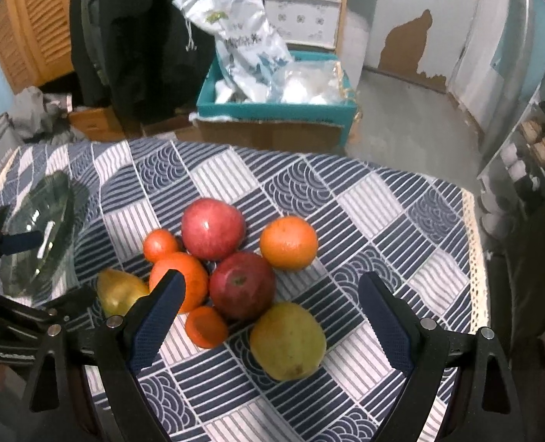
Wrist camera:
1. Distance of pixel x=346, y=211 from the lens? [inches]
12.1 inches
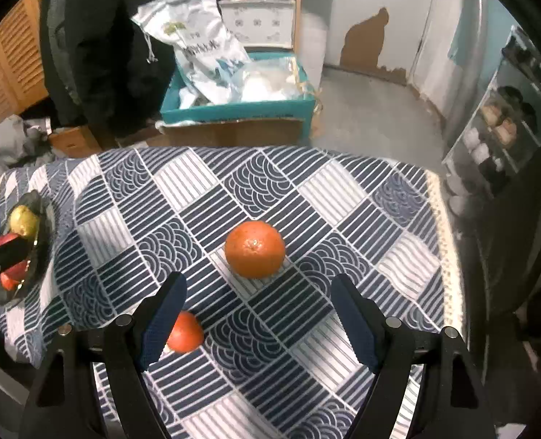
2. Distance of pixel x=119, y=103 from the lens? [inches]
19.5 inches
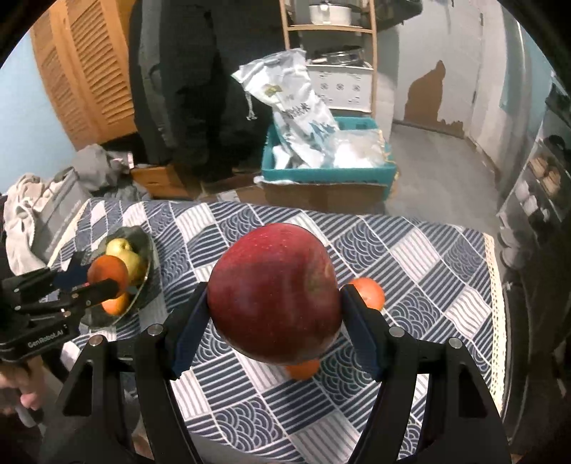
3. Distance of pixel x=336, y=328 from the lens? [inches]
3.9 inches
